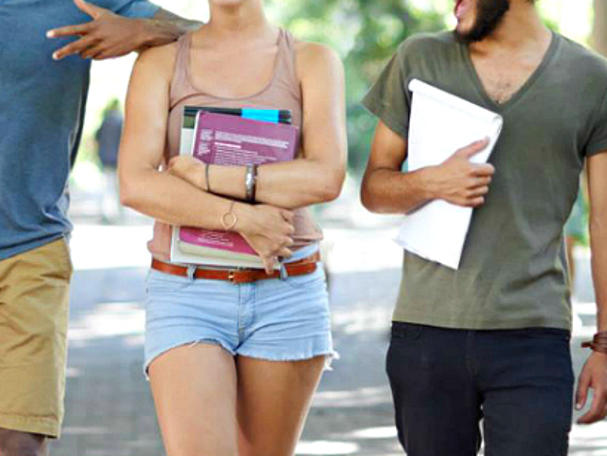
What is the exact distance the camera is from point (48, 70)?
6.01 m

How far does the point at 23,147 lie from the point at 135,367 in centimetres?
1010

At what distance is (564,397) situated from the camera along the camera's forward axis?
5.37 meters

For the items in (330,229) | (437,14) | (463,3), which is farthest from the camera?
(437,14)

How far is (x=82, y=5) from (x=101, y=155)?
98.4 ft

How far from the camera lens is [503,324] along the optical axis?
533 centimetres

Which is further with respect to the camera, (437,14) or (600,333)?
(437,14)

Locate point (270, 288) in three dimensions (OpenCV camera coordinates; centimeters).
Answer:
(-8, 15, 554)

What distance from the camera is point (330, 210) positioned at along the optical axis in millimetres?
46781

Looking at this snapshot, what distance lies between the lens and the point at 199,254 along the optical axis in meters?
5.52

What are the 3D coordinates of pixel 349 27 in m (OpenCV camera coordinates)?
(1.09, -4.74, 52.86)

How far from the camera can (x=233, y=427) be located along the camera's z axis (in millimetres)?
5480

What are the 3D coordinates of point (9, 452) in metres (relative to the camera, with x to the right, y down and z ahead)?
(-0.79, 0.60, 5.95)

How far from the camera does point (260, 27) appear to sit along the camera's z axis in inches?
222

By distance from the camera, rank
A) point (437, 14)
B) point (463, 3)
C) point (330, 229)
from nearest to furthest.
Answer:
1. point (463, 3)
2. point (330, 229)
3. point (437, 14)

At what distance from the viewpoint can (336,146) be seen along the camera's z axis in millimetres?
5541

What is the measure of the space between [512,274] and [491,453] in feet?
1.44

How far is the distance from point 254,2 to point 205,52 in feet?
0.58

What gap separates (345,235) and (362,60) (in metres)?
16.3

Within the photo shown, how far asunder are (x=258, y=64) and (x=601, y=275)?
100cm

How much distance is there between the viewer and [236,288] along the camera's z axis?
5.51 metres

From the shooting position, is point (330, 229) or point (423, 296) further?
point (330, 229)

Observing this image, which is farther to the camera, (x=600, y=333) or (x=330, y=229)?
(x=330, y=229)
